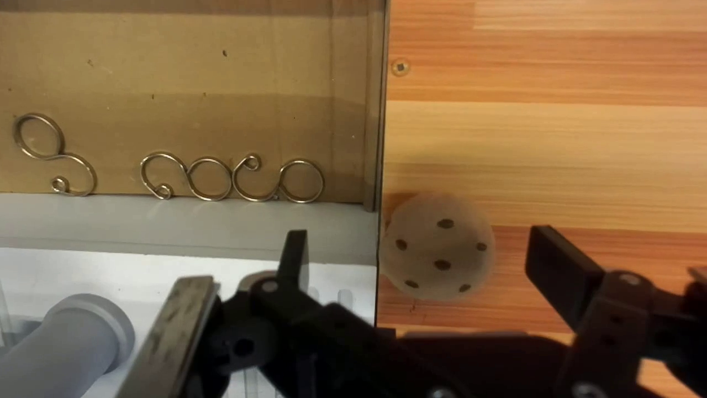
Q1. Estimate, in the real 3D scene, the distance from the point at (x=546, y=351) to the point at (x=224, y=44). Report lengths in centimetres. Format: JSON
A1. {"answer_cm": 27.5}

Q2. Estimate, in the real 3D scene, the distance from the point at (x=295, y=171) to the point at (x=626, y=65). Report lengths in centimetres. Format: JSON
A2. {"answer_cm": 21.6}

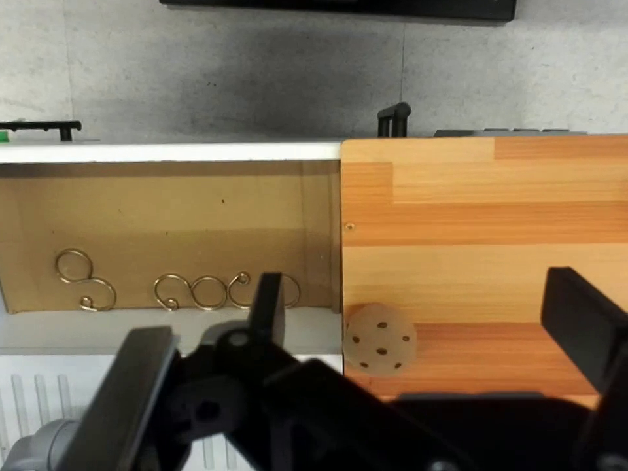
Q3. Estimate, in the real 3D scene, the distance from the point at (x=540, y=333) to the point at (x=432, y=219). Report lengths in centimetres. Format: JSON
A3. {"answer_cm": 11.7}

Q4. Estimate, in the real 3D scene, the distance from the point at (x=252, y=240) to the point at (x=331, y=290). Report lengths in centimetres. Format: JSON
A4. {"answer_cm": 9.0}

